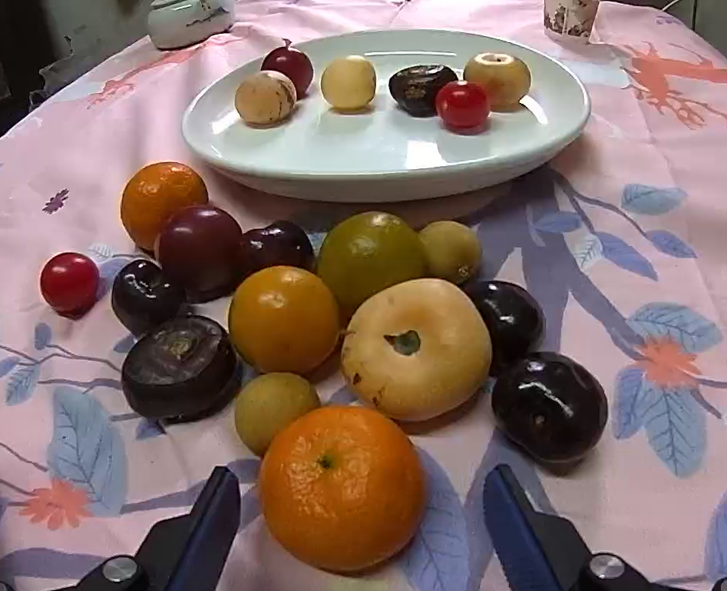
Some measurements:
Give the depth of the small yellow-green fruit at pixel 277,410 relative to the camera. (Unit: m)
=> 0.135 m.
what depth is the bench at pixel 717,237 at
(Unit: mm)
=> 191 mm.
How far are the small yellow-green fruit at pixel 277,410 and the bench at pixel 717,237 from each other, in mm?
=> 224 mm.
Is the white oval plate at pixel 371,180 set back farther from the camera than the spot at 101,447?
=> Yep.
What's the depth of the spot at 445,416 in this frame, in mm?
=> 149 mm.
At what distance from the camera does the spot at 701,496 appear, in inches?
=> 4.4 in.
